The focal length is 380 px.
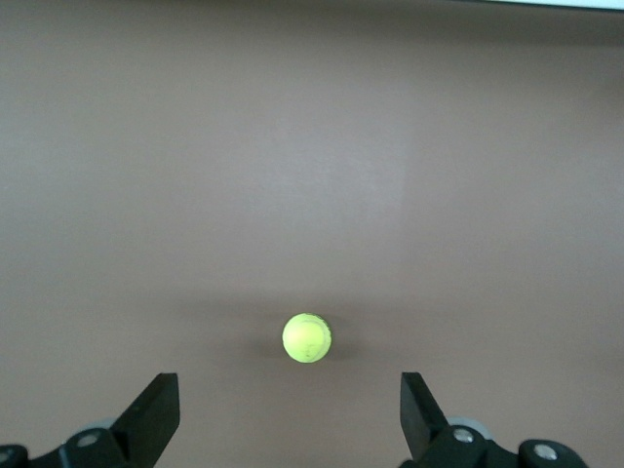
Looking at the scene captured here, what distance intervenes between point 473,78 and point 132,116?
1.574ft

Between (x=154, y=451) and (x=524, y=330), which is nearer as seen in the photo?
(x=154, y=451)

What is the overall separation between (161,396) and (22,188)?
53.8 cm

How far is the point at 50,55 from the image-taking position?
1.693 ft

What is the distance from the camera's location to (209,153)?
52.7 cm

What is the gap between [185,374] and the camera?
1.789 ft

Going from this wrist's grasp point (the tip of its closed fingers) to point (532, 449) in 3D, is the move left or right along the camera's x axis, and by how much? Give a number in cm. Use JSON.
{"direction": "right", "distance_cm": 6.7}

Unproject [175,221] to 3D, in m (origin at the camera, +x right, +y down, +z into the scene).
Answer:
(-0.197, -0.023, 0.532)

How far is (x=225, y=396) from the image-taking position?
55.1cm

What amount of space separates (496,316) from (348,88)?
0.387 meters

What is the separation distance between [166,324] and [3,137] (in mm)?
338

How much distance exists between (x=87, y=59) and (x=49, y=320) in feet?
1.224

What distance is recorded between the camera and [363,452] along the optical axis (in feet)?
1.816

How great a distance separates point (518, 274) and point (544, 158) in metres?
0.168

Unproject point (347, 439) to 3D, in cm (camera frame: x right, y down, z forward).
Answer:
(4.8, 29.6, 55.3)

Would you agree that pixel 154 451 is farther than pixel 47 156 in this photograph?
No

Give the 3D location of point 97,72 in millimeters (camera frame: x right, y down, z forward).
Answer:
(-303, -231, 522)

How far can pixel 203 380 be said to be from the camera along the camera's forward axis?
0.548 m

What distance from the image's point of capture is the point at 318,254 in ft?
1.759

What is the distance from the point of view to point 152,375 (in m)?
0.542

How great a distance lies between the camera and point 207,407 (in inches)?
21.72

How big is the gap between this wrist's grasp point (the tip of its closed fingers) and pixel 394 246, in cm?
39.4

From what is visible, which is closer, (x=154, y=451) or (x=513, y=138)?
(x=154, y=451)

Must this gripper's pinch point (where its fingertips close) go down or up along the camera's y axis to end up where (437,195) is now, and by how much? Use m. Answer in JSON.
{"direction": "up", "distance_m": 0.122}

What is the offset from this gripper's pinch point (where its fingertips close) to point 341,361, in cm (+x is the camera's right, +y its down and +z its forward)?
(4.9, 11.6, 38.4)
